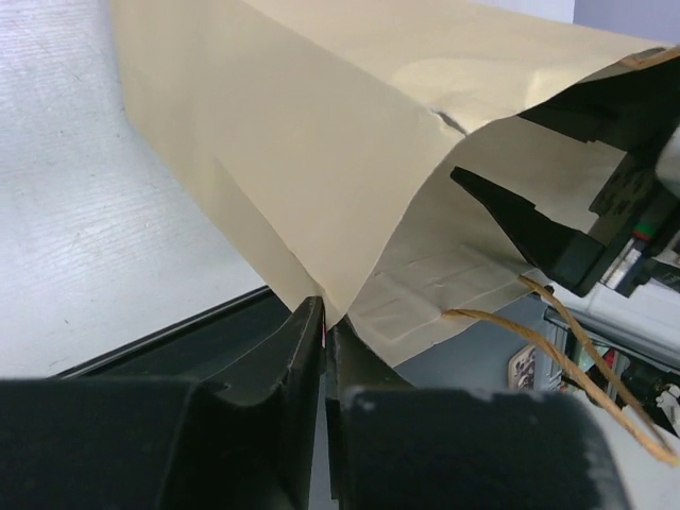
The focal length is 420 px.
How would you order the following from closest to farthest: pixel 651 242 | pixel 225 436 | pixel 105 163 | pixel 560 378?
1. pixel 225 436
2. pixel 651 242
3. pixel 105 163
4. pixel 560 378

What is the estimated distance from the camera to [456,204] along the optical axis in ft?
0.915

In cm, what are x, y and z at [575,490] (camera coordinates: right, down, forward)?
(1.6, 1.6, 2.8)

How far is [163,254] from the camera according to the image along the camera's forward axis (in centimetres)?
36.6

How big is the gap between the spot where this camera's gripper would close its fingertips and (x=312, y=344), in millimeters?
50

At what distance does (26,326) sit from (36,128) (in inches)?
5.99

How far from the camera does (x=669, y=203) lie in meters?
0.153

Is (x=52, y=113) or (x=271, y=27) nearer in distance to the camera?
(x=271, y=27)

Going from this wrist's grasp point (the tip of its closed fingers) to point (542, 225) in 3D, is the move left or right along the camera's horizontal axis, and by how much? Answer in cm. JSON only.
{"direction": "right", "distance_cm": 10.1}

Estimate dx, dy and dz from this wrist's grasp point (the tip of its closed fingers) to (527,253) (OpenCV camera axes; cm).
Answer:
(9.6, -2.0, 5.0)

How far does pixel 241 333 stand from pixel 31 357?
180 millimetres

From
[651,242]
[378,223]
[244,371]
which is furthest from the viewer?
[651,242]

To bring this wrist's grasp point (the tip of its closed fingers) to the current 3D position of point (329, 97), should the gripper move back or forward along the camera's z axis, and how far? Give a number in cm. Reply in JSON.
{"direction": "back", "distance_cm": 3.0}

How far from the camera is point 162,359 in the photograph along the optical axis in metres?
0.396

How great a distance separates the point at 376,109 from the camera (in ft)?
0.351

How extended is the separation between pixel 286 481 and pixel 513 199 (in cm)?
19.7

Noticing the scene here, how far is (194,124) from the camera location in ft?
0.646

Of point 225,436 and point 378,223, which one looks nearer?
point 225,436

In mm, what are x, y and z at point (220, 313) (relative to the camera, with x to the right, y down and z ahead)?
(-117, 54, 417)

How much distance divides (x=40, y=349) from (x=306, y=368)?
0.345m

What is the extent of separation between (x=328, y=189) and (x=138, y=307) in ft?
1.003

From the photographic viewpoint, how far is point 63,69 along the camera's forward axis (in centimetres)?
28.7

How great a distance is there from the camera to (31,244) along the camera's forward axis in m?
0.308

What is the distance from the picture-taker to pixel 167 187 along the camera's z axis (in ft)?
1.149

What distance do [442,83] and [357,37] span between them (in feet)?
0.127

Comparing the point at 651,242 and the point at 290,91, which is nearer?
the point at 290,91

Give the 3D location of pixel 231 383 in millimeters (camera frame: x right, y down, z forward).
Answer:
(-19, 22, 75)
